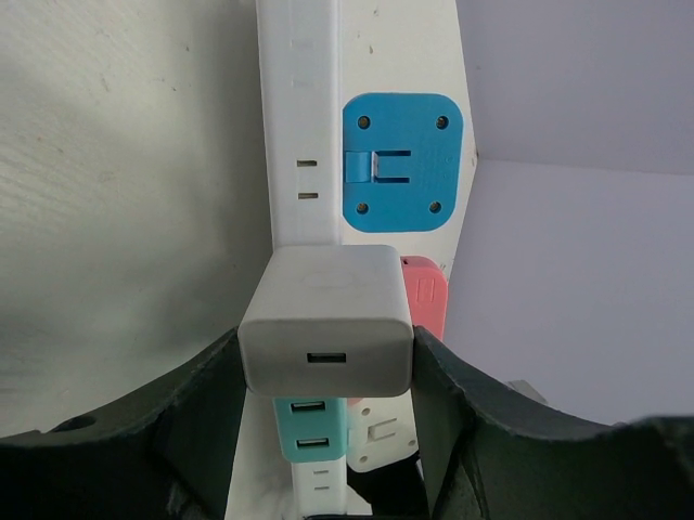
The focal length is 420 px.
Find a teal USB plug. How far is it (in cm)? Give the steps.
Position in the image: (311, 425)
Opposite edges: (279, 430), (346, 430)
Apparent size = 346 - 279 = 67 px
Physical size ~ 2.8 cm
Distance = focal length * physical size / apparent size = 420 * 2.8 / 67 = 17.6 cm
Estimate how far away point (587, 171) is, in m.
0.808
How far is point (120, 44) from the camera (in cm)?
14.1
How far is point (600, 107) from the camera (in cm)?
63.6
